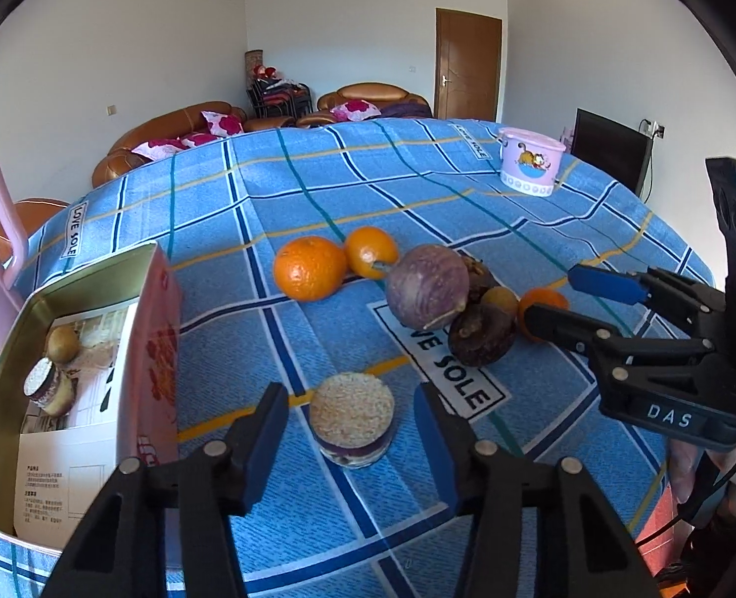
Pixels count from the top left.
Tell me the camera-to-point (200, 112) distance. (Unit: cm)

227.5 cm

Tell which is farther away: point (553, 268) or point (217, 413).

point (553, 268)

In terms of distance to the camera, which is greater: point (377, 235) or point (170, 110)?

point (170, 110)

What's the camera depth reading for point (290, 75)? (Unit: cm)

323.4 cm

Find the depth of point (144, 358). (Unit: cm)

11.2 cm

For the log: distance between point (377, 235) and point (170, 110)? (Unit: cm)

326.4 cm

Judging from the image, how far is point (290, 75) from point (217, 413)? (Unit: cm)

451.9 cm

